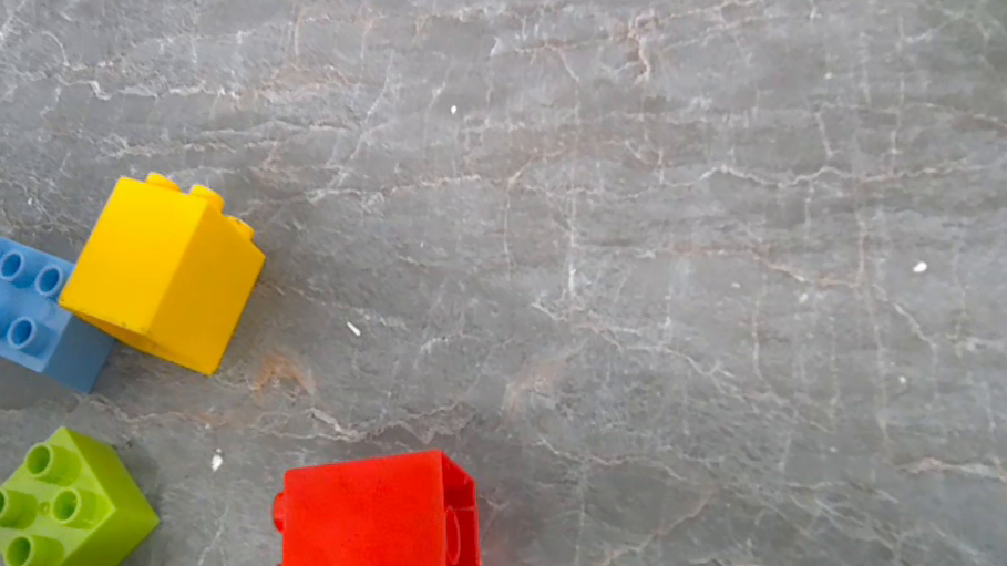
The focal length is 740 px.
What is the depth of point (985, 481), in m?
0.168
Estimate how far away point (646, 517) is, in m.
0.183
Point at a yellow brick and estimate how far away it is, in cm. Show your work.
Location: (167, 269)
Edges: (133, 345), (202, 187)
Size in pixels = sqrt((202 - 133)**2 + (345 - 187)**2) = 172 px
Physical size ~ 4.4 cm
Depth = focal length * physical size / size in pixels = 740 * 4.4 / 172 = 18.9 cm
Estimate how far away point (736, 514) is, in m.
0.178
